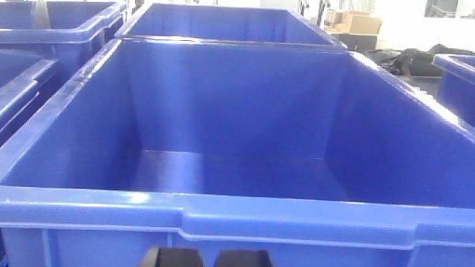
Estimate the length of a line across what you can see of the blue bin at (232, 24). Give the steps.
Actual size ~ 33.9 cm
Edge pixels: (130, 19), (319, 29)
Size in pixels = sqrt((319 - 130)**2 + (29 - 19)**2) = 189 px
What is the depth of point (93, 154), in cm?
45.4
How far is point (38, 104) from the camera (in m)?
0.45
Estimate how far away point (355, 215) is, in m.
0.24
